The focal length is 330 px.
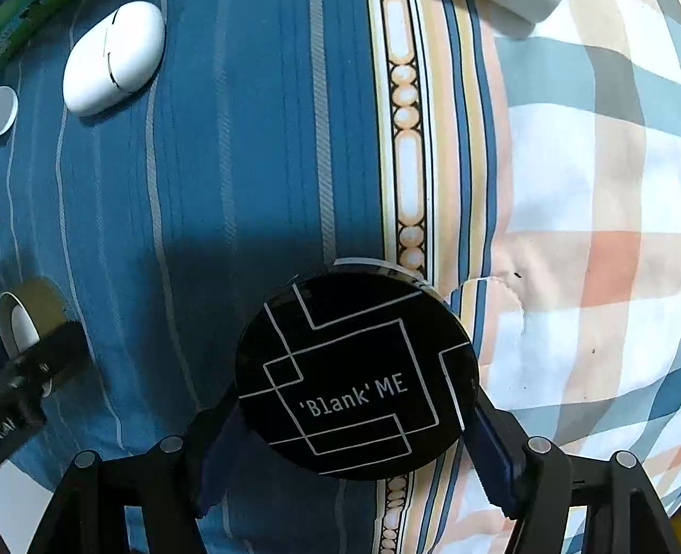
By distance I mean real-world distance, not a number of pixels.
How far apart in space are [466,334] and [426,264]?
0.027 meters

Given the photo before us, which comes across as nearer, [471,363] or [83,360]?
[471,363]

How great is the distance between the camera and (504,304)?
0.097m

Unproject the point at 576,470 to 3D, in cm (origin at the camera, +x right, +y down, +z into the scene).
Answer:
(6.0, 4.9, 5.5)

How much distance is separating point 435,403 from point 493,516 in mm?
112

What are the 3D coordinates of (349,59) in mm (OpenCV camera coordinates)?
(2, -66, 82)

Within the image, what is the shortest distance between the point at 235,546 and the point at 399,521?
0.373ft

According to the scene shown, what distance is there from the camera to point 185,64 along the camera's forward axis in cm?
8.6

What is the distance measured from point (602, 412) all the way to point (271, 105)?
181mm

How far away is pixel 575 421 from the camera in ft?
0.345

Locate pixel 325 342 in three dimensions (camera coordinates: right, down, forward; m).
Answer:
(-0.004, 0.016, 0.081)

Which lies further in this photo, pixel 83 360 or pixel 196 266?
pixel 83 360

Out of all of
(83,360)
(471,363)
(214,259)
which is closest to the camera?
(471,363)

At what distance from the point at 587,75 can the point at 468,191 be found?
6.8 cm

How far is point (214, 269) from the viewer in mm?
103

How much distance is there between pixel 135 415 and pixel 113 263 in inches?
3.04

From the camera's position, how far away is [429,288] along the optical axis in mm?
79

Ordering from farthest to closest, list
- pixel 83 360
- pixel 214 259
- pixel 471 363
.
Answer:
pixel 83 360 > pixel 214 259 > pixel 471 363

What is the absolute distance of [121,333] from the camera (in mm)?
116

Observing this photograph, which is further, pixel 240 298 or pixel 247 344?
pixel 240 298

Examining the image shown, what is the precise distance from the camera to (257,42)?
3.26 inches

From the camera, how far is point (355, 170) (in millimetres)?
91

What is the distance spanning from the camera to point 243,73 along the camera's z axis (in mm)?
86
